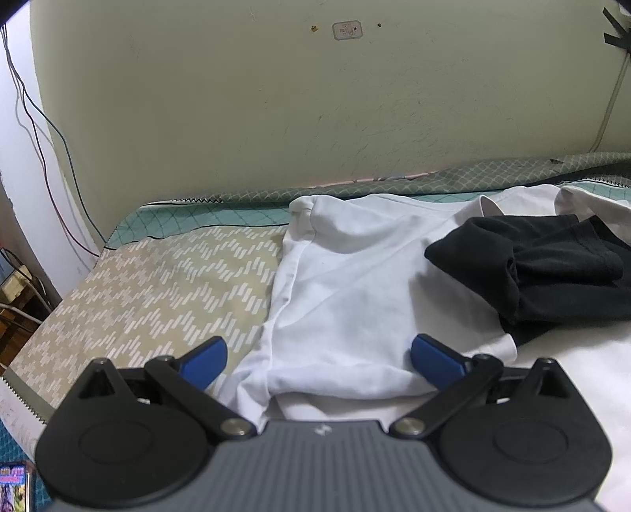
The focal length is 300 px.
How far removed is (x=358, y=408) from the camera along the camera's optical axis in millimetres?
131

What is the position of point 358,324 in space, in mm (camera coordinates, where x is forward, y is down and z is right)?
(166, 31, 21)

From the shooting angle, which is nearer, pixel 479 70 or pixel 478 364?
pixel 478 364

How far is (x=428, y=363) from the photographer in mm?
121

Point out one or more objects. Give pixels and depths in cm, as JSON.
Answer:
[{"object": "cream wall", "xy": [275, 110], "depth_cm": 33.9}, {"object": "small sticker", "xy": [347, 30], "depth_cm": 26.5}]

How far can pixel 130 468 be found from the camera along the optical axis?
0.038 metres

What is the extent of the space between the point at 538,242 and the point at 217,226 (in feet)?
1.116

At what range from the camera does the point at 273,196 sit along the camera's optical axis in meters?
0.381

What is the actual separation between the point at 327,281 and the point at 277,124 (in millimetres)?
262

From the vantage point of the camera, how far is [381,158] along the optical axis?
365 millimetres

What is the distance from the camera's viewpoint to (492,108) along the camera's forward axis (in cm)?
29.7

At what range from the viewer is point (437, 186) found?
0.332 meters

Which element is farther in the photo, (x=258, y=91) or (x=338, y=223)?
(x=258, y=91)

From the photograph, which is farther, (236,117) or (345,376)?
(236,117)

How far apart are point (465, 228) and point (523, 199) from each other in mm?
165

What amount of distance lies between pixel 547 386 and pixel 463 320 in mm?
79

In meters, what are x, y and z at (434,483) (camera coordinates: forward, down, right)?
(0.040, 0.039, 0.020)

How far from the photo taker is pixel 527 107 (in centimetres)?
28.1
